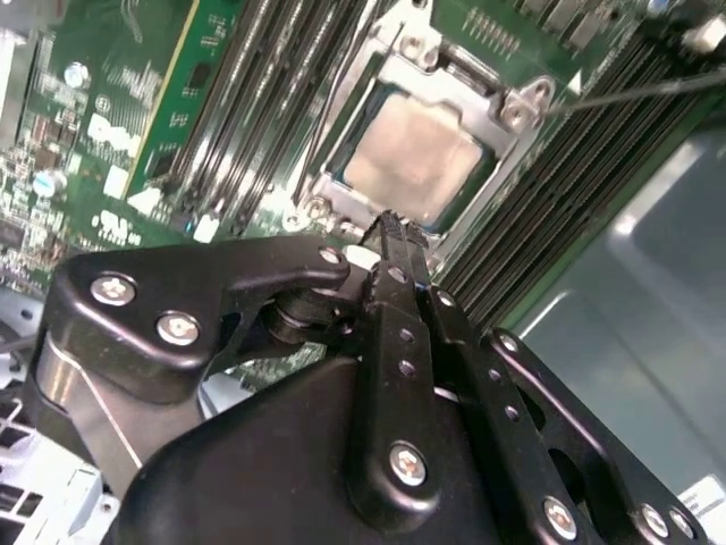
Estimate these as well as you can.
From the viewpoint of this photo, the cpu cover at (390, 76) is 16 cm away.
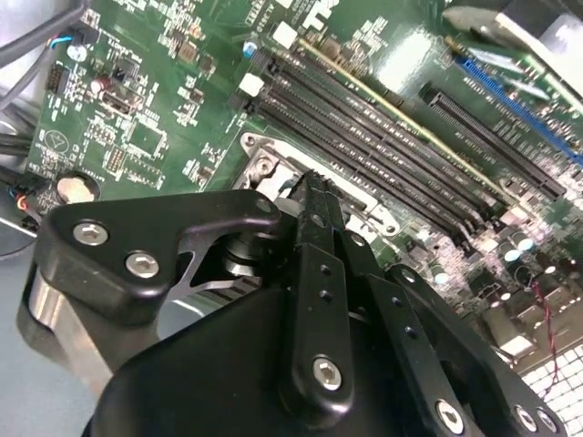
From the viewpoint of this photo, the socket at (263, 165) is 18 cm away.
